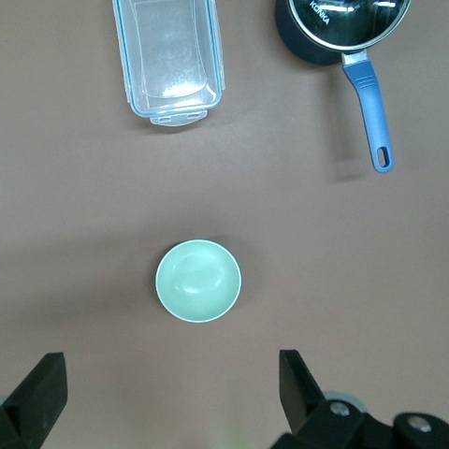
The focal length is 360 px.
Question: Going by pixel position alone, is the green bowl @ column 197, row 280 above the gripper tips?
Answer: Yes.

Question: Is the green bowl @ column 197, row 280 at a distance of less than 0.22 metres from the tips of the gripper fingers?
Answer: No.

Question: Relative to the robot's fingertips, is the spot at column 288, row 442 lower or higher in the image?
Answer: Lower.

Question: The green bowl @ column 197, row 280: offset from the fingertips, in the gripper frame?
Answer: Right by 0.016 metres, down by 0.083 metres and forward by 0.441 metres.

